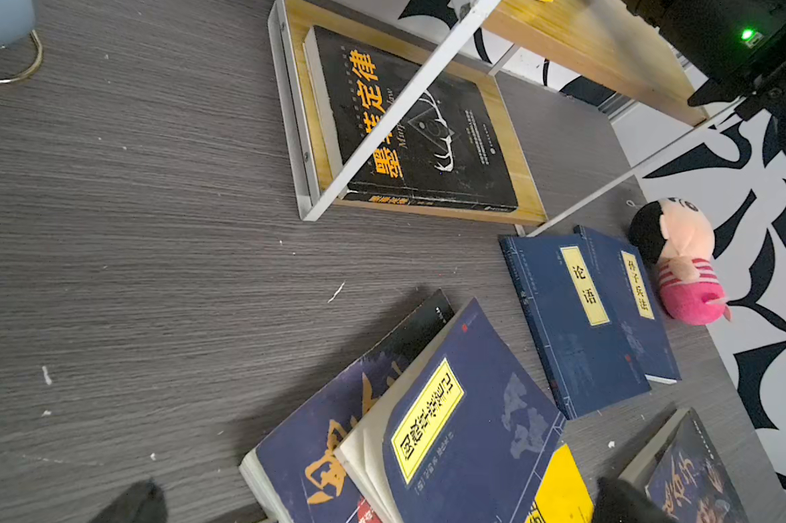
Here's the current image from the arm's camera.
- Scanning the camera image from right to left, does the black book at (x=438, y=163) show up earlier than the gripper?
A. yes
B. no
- A
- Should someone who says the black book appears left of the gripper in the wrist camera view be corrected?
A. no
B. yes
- B
